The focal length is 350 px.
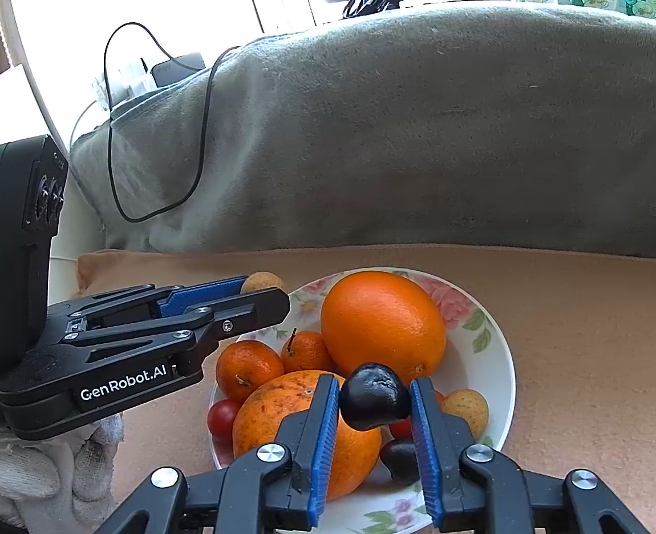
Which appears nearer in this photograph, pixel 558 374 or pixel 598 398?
pixel 598 398

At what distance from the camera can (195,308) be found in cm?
15.0

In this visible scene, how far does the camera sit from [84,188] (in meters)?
0.435

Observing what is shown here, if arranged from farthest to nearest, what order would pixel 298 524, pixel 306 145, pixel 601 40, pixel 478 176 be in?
pixel 306 145, pixel 478 176, pixel 601 40, pixel 298 524

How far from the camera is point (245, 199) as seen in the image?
28.3cm

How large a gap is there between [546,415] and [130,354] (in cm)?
20.0

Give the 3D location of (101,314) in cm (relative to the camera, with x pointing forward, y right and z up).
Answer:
(15.7, -12.1, -2.2)

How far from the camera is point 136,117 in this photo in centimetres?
27.9

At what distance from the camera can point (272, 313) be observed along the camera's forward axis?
0.576 ft

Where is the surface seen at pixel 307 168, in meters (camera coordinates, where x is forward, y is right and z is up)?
(0.246, -0.015, 0.070)

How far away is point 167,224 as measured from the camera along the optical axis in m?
0.391

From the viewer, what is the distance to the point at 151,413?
0.250 m

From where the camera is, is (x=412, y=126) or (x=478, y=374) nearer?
(x=478, y=374)

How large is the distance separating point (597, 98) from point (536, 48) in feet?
0.150

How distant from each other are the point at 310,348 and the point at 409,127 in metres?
0.149

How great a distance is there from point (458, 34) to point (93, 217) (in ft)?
1.850

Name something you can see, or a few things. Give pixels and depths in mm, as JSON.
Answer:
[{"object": "dark plum", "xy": [375, 397], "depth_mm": 110}, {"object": "floral white plate", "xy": [500, 376], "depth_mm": 158}, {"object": "dark fruit", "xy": [399, 458], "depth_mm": 142}]

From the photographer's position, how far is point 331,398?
0.345 ft
